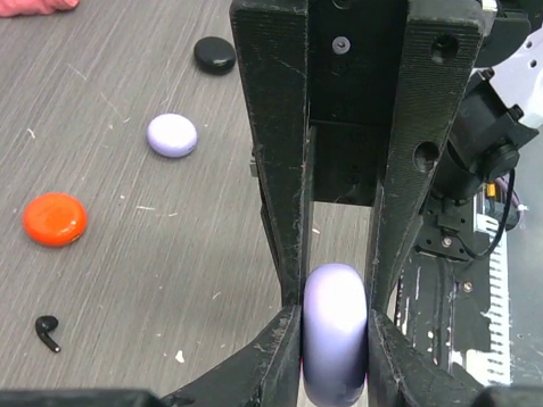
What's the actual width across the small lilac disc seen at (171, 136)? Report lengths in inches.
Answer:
roughly 2.0 inches
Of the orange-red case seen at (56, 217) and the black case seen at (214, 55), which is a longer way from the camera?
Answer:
the black case
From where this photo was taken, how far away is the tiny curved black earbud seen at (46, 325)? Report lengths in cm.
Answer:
roughly 35.9 centimetres
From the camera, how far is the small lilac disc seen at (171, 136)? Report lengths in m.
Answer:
roughly 0.450 metres
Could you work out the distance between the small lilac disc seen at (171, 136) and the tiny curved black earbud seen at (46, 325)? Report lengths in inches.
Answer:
roughly 8.4 inches
